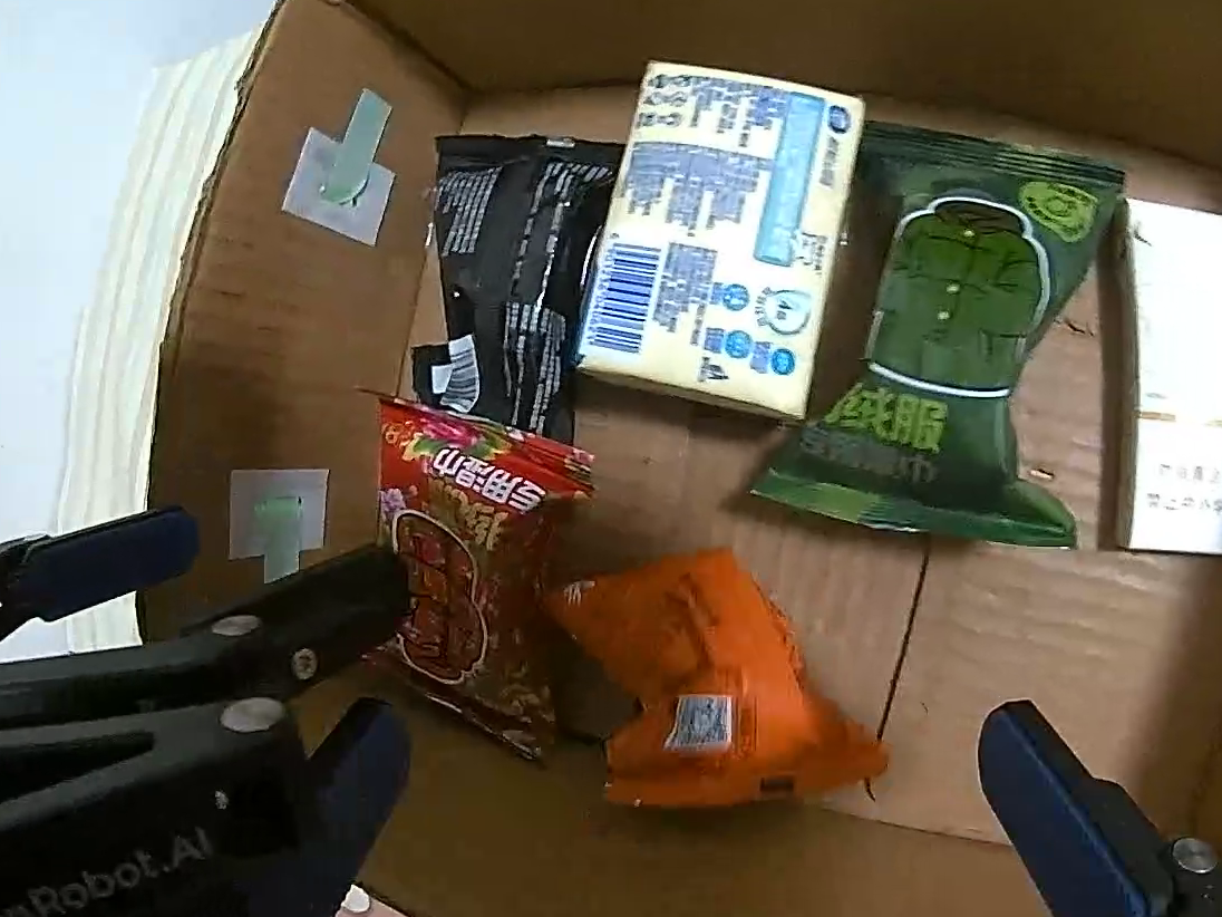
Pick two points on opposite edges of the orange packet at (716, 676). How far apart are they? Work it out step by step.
True size ≈ 6.6 cm
Endpoints: (677, 553), (756, 801)
Apparent size = √((756 - 677)² + (801 - 553)²) = 260 px
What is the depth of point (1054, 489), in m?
0.17
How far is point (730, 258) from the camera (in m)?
0.15
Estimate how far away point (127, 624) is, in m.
0.32
